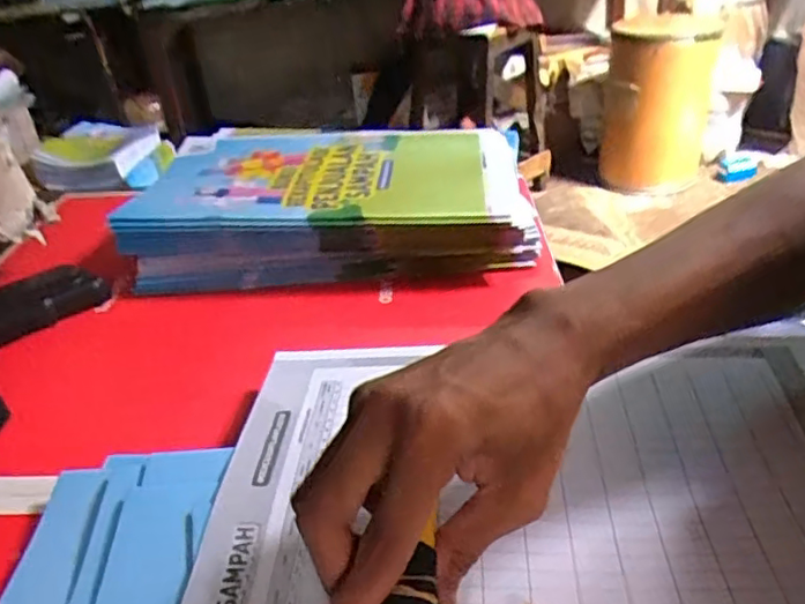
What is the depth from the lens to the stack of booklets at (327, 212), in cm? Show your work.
Edges: (110, 223), (525, 196)
True span across the view ≈ 38.4 cm
Span in pixels = √((525 − 110)² + (223 − 196)²) = 416 px
Focal length ≈ 690 px
Depth = focal length × true span / span in pixels = 690 × 38.4 / 416 = 63.7 cm
